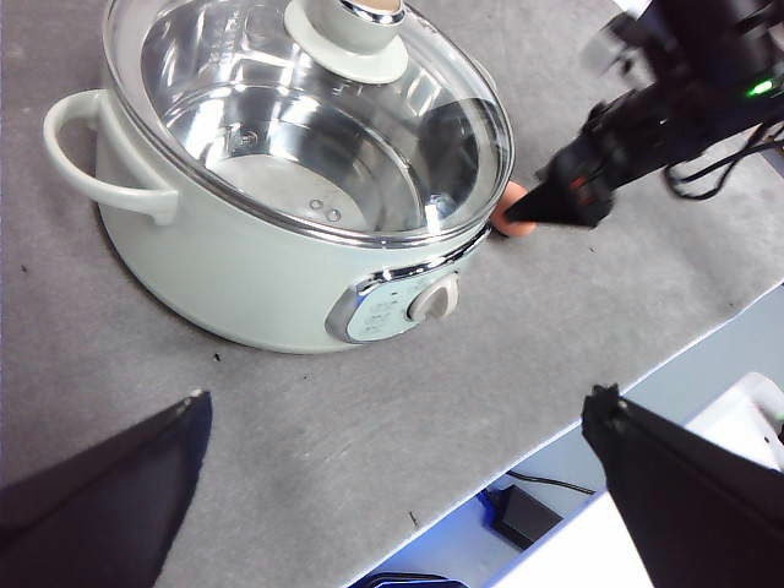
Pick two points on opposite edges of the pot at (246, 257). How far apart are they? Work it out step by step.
Actual span ≈ 24.2 cm
Edges: (61, 177), (512, 177)
Span in the image = 512 - 61 = 451 px
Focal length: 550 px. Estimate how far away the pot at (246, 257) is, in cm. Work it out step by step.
Distance = focal length × actual span / span in the image = 550 × 24.2 / 451 = 29.5 cm
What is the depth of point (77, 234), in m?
0.359
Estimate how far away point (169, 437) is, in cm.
10.9
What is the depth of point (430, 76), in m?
0.393
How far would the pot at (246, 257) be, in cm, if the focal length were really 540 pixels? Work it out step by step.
Distance = focal length × actual span / span in the image = 540 × 24.2 / 451 = 29.0 cm
